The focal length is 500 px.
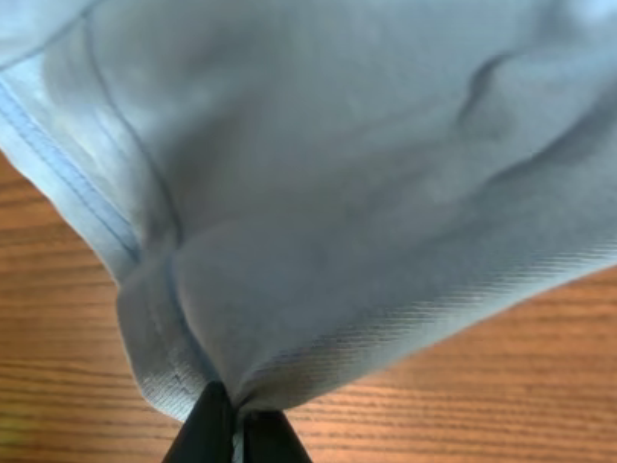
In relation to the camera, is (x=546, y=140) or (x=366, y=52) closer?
(x=366, y=52)

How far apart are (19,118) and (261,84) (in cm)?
7.3

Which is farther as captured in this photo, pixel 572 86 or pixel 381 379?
pixel 381 379

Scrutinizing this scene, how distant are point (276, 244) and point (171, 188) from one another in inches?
1.48

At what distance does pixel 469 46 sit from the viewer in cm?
15.0

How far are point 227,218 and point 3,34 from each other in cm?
8.2

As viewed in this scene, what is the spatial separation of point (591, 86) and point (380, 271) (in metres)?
0.083

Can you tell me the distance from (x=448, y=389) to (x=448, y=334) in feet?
0.108

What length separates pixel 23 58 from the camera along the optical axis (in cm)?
13.3

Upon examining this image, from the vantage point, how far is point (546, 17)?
5.84 inches

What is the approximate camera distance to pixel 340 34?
0.462 feet

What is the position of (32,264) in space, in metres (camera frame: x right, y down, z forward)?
(-0.094, 0.011, 0.158)

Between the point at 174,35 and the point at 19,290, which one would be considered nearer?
the point at 174,35

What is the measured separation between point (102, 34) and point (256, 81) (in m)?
0.045

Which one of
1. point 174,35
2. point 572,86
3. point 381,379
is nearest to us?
point 174,35

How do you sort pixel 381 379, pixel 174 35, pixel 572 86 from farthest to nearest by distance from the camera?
1. pixel 381 379
2. pixel 572 86
3. pixel 174 35

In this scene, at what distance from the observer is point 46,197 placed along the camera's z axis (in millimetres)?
149

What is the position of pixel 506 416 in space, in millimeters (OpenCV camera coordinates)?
(75, 71, 201)

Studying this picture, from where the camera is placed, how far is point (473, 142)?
0.530 feet

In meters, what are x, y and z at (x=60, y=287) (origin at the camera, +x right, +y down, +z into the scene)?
(-0.086, 0.019, 0.163)

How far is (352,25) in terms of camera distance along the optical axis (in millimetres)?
140

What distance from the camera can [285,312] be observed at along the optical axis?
0.149 metres

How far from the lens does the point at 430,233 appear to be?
164 mm
